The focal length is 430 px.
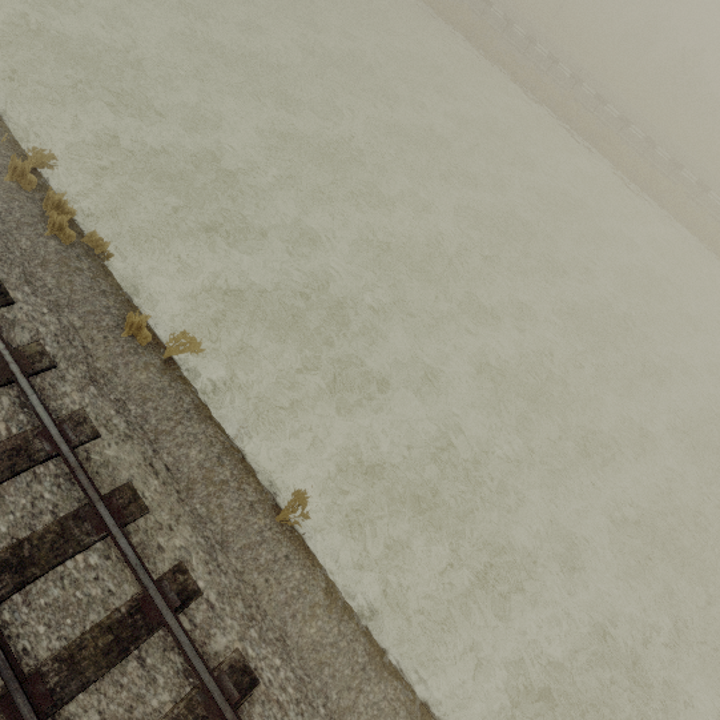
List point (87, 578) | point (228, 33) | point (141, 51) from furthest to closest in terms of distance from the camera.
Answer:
point (228, 33), point (141, 51), point (87, 578)

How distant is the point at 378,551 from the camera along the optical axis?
841 cm

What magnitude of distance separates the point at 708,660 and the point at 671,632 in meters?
1.03

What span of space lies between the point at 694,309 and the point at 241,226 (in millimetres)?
19594

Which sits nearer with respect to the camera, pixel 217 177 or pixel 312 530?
pixel 312 530

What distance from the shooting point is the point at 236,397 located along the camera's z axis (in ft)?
29.9

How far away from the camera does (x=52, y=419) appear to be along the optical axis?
638cm

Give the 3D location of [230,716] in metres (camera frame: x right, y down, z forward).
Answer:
(-1.60, 4.42, 5.14)

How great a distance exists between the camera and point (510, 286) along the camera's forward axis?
14.9m

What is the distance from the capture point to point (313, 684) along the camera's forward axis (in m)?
5.90

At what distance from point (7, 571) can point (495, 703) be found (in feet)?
26.7

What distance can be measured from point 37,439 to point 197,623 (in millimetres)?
3485

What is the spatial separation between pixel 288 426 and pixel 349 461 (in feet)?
5.02

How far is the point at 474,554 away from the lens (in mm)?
9081

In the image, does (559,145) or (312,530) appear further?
(559,145)

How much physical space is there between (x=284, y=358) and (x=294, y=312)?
1.48 metres

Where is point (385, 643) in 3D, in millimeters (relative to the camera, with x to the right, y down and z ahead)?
(440, 4942, 7233)

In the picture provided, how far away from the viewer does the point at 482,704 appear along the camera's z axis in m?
7.50

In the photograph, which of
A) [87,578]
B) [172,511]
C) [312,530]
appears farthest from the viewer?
[312,530]

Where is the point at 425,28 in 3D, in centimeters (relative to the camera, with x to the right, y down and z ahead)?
(380, -1922, 2541)

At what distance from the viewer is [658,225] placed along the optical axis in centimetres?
2271

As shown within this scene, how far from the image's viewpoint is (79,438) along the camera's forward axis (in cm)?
639

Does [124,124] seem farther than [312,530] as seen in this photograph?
Yes
